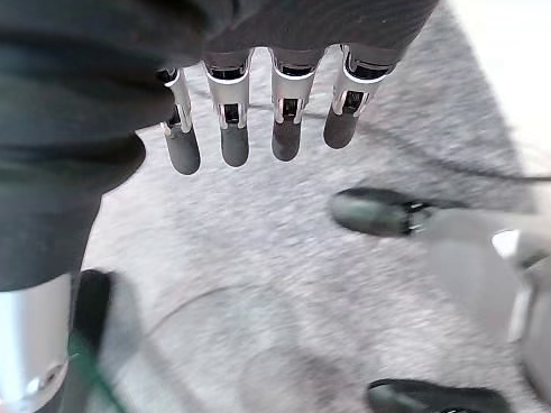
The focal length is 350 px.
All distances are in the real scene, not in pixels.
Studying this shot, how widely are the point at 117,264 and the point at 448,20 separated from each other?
2.170ft

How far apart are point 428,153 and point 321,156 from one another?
5.96 inches

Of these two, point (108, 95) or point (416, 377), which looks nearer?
point (108, 95)

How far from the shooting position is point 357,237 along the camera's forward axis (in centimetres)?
56.2

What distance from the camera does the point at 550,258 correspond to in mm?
190

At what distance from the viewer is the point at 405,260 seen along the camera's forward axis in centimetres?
55.4

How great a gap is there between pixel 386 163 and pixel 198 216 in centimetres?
31.4

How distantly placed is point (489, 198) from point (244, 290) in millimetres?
396

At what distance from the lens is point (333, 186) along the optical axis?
0.564 m

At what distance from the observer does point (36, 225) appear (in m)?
0.044

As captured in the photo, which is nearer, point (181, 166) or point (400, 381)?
point (181, 166)

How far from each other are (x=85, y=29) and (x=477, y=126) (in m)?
0.574

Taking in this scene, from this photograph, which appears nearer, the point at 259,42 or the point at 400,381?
the point at 259,42

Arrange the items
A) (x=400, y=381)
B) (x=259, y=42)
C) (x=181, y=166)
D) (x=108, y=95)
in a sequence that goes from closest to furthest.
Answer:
(x=108, y=95), (x=259, y=42), (x=181, y=166), (x=400, y=381)

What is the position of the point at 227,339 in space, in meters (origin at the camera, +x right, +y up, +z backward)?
(-0.086, -0.240, -0.615)

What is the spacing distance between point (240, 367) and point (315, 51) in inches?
24.17

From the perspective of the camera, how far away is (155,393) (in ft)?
2.153

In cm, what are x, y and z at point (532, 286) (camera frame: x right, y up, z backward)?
(13.4, -4.2, -19.0)

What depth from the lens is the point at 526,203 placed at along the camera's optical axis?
1.709 ft

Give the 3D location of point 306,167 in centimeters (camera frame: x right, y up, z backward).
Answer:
(4.9, 6.0, -56.9)

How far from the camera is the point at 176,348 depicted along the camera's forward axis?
637mm

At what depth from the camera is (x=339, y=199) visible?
1.796 ft

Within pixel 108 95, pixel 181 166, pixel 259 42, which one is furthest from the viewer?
pixel 181 166
